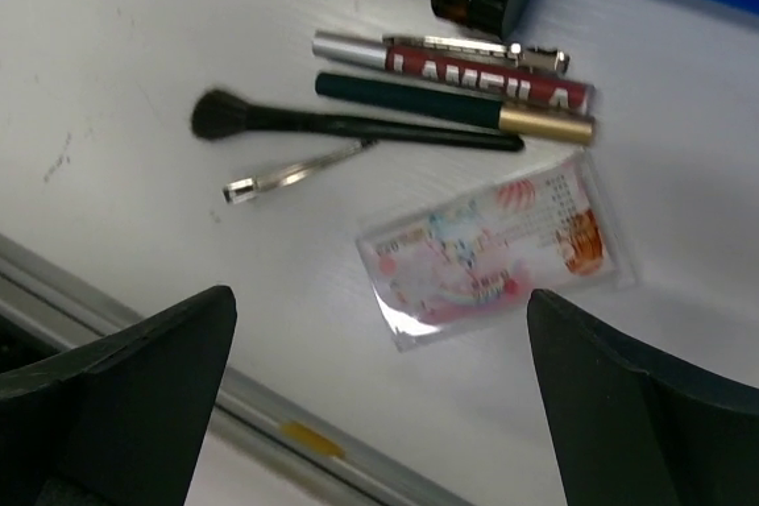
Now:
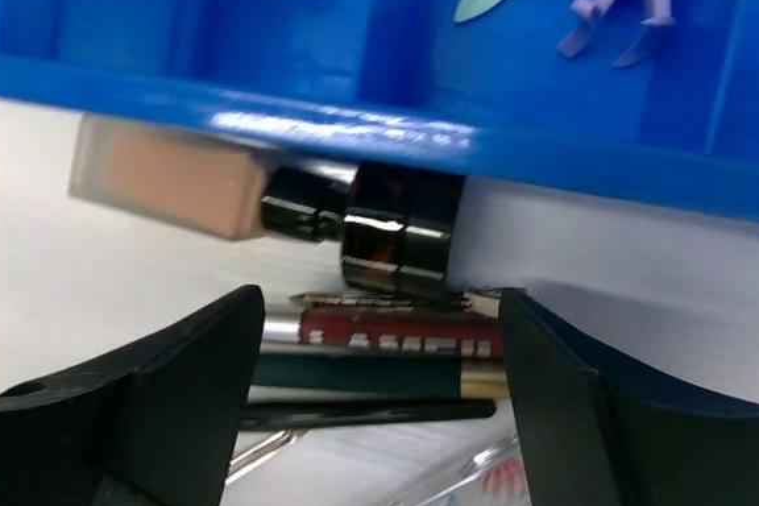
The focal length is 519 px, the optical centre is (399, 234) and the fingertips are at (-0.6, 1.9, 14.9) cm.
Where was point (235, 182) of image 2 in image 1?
out of view
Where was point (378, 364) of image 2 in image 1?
[440, 94]
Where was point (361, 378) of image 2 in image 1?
[425, 102]
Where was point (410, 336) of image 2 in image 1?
[469, 69]
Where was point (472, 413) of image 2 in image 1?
[504, 145]
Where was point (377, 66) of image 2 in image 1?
out of view
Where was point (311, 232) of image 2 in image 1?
out of view
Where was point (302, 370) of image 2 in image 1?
[381, 93]
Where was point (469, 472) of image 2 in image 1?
[490, 187]
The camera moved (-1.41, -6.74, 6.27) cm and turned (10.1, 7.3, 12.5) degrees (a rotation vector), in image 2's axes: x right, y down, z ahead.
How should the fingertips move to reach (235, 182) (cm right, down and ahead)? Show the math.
In image 1: out of view, so can't triangulate
Estimated depth ≈ 16.7 cm
Right of the camera = (x − centre x) × depth ÷ focal length = (235 − 399) × 16.7 ÷ 519 = -5.3 cm
Down from the camera = (y − centre y) × depth ÷ focal length = (182 − 234) × 16.7 ÷ 519 = -1.7 cm
From the fingertips = (right, down, depth) − fingertips = (-5.3, -1.7, 16.7) − (-0.6, 1.9, 14.9) = (-4.7, -3.6, 1.8) cm
Between the fingers? no
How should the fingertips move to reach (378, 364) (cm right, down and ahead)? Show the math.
In image 1: (440, 94)
Lens distortion: small
With the camera's turn undone = (440, 94) rotated by (-10.1, -7.3, -12.5) degrees = (353, 190)
Shift in y = 190 − 364 = -174 px
Pixels from centre = 190 − 234 = -44 px
Depth = (focal length × move down − pixels from centre × move ahead) ÷ shift = (519 × (-6.74) − (-44) × 6.27) ÷ (-174) = (-3498.06 − (-275.88)) ÷ (-174) = -3222.18 ÷ (-174) = 18.5 cm
Right of the camera = (x − centre x) × depth ÷ focal length = (378 − 399) × 18.5 ÷ 519 = -0.7 cm
Down from the camera = (y − centre y) × depth ÷ focal length = (364 − 234) × 18.5 ÷ 519 = 4.6 cm
From the fingertips = (right, down, depth) − fingertips = (-0.7, 4.6, 18.5) − (-0.6, 1.9, 14.9) = (-0.1, 2.7, 3.6) cm
Between the fingers? no
